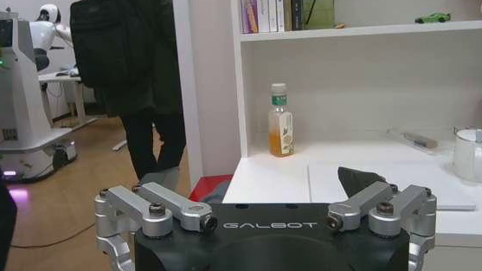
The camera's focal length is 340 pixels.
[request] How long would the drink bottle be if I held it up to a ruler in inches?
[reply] approximately 8.0 inches
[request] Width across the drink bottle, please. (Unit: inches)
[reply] approximately 2.6 inches
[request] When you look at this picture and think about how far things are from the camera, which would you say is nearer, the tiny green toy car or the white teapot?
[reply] the white teapot
